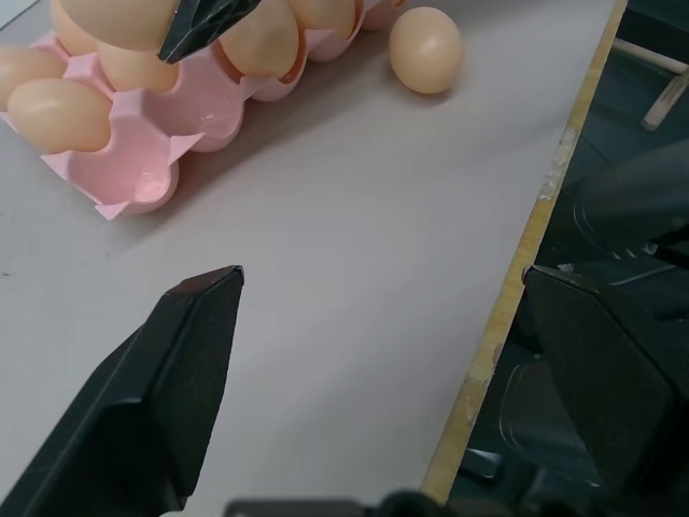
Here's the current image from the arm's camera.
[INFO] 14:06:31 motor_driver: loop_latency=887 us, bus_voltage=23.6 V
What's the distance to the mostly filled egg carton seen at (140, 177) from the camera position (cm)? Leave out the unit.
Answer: 21.1
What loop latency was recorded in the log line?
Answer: The recorded loop latency was 887 us.
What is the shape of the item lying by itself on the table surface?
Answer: It has a rounded oval shape.
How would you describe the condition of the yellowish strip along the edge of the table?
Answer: The strip looks worn, with pale scuffed patches along it.
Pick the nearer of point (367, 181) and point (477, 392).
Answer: point (477, 392)
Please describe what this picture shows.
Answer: The picture shows a pale tabletop with a pink egg holder containing several light brown eggs, another egg lying outside it, and dark gripper parts reaching into view.
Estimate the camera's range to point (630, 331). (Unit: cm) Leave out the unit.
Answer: 6.8
